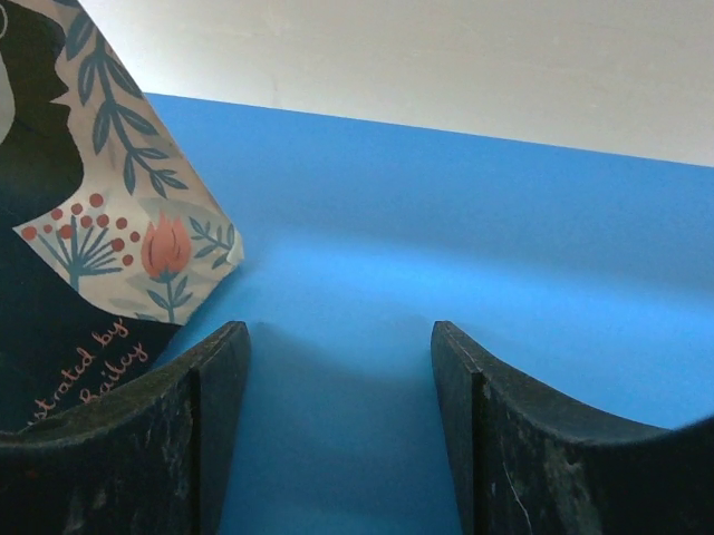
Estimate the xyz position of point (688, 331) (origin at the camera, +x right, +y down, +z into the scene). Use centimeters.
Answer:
(11.1, 2.1, 16.0)

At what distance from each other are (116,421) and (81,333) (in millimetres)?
62

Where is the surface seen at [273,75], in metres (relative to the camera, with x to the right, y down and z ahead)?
(-0.053, -0.122, 0.308)

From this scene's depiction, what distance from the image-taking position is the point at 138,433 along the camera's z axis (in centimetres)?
7.4

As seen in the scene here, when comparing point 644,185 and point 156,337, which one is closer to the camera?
point 156,337

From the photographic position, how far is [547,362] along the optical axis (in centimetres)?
15.4

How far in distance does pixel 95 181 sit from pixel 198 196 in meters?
0.030

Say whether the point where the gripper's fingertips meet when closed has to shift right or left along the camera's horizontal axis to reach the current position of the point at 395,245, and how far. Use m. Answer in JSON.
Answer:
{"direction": "right", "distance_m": 0.020}

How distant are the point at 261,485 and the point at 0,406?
0.067 m

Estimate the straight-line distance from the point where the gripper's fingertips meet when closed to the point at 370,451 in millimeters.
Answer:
37

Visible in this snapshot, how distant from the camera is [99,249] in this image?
12.2 centimetres

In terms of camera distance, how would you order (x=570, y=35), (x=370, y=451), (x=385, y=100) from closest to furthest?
1. (x=370, y=451)
2. (x=570, y=35)
3. (x=385, y=100)

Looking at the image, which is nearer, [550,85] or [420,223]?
[420,223]

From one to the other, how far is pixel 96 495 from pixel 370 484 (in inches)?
3.43

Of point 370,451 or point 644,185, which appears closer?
point 370,451

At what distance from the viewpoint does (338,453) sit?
138mm

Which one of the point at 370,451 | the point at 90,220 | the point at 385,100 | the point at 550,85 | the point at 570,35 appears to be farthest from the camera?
the point at 385,100

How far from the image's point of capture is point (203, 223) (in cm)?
14.6

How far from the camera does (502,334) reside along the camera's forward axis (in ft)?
0.519

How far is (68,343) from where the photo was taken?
0.400 ft

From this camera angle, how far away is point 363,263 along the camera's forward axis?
0.563ft

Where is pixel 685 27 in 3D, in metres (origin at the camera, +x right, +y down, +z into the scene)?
(0.166, -0.122, 0.242)

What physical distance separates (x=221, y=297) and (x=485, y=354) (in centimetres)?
9.2

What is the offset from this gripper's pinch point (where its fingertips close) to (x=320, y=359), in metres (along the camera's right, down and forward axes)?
(-0.005, 0.010, 0.004)

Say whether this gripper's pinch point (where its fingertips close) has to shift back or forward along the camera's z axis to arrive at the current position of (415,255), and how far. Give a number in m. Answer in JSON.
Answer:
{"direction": "forward", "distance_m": 0.024}

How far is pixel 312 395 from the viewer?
0.483ft

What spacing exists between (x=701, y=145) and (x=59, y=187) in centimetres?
34.1
